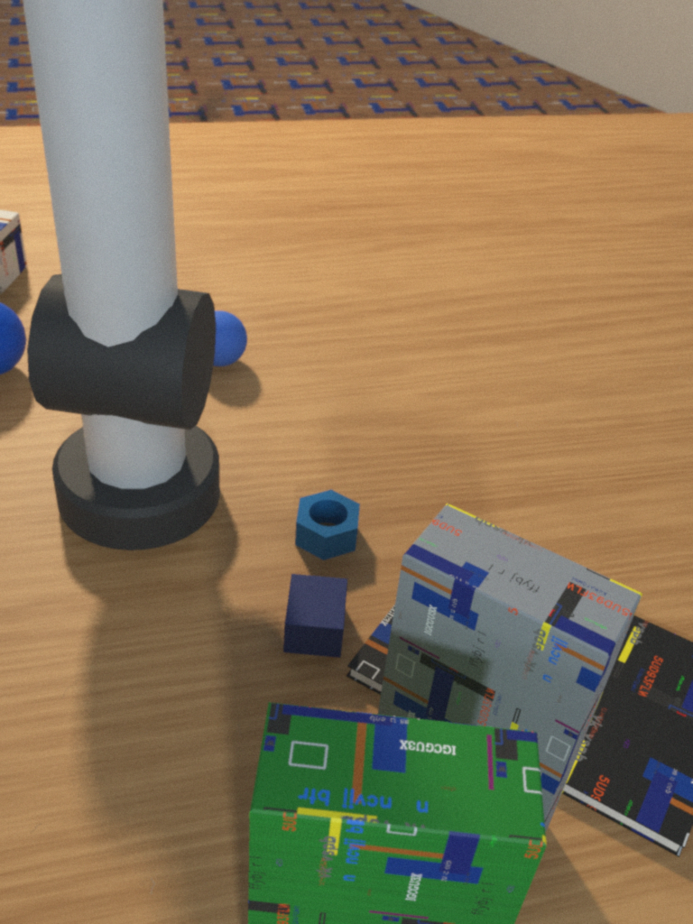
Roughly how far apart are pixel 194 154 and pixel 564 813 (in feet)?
2.69

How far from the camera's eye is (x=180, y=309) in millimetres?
523

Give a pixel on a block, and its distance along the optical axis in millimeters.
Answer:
(315,615), 532 millimeters

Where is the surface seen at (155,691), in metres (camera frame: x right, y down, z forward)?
(-0.103, 0.124, 0.516)

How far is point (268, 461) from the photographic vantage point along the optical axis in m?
0.67

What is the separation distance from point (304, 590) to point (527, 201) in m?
0.63

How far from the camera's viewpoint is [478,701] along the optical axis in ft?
1.28

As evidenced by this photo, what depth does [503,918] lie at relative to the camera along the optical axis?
31.2 cm

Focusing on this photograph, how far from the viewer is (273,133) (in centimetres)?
111.4

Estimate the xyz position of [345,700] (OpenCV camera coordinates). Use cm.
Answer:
(-0.1, 13.0, 52.1)

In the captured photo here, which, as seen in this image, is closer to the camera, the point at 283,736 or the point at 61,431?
the point at 283,736

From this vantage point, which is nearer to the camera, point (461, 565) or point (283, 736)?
point (283, 736)

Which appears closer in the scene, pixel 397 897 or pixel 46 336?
pixel 397 897

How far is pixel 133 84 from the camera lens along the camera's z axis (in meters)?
0.43

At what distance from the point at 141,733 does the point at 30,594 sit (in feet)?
0.39

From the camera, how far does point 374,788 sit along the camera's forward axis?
11.45 inches

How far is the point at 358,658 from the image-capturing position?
53.1cm

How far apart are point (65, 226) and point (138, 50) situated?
0.10 metres
